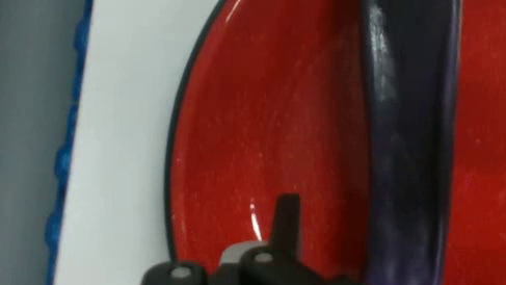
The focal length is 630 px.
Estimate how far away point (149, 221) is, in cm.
26.6
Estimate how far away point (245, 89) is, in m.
0.26
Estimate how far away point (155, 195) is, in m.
0.27
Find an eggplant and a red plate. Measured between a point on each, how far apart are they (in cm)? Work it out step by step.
Eggplant: at (411, 57), depth ≈ 22.7 cm
Red plate: at (281, 88), depth ≈ 26.3 cm
Gap in the image plane ≈ 5.1 cm
Depth gap = 26.3 - 22.7 = 3.6 cm
Total distance = sqrt(gap in the image plane^2 + depth gap^2) = sqrt(5.1^2 + 3.6^2) = 6.2 cm
